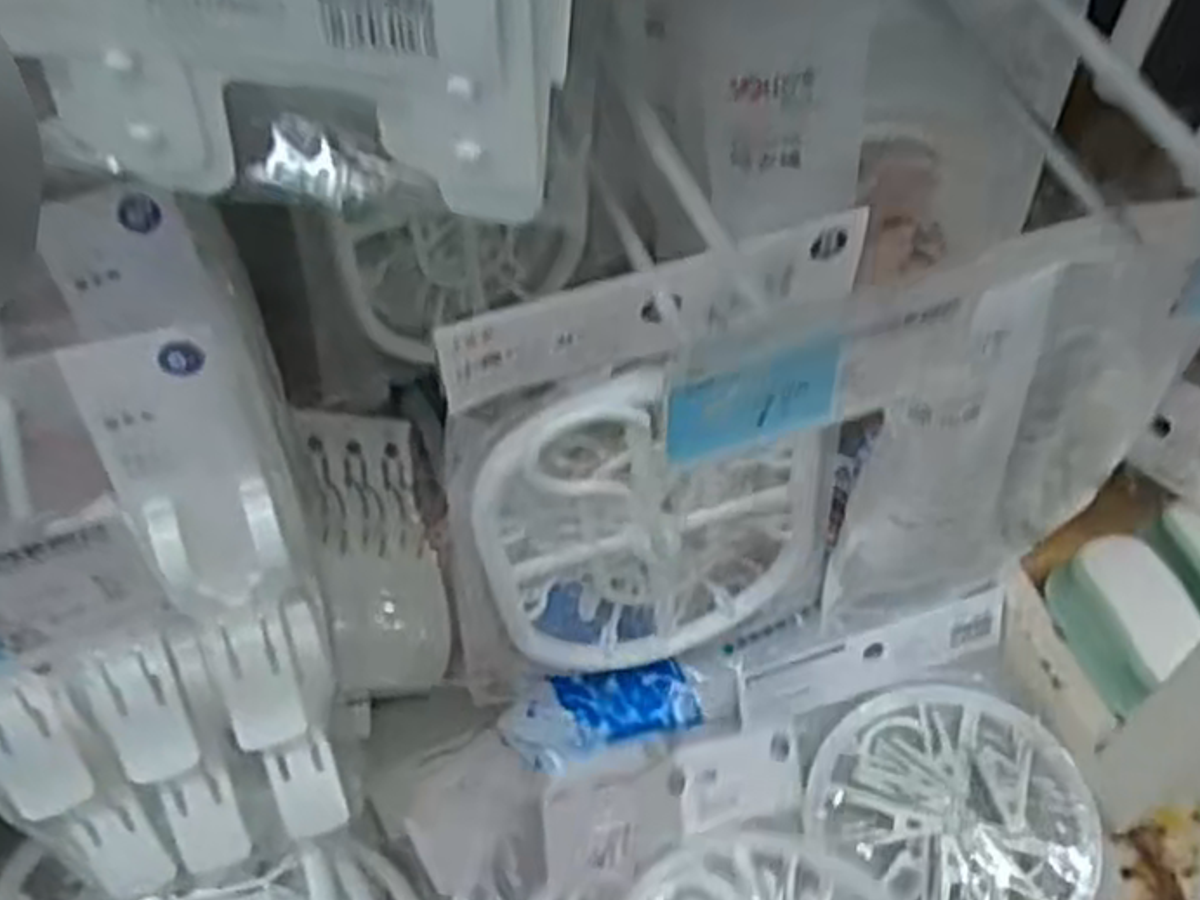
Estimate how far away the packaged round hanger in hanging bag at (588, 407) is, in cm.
48.8
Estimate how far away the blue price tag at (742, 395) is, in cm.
29.5
